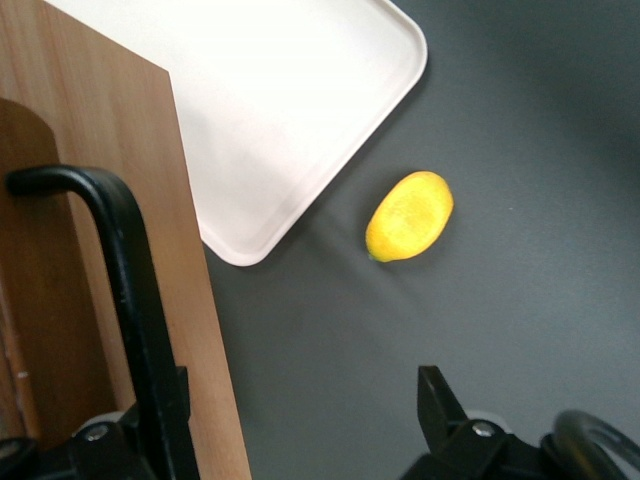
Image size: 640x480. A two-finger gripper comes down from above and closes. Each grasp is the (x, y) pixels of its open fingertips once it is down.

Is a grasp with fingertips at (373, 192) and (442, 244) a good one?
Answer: Yes

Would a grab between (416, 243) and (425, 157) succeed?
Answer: No

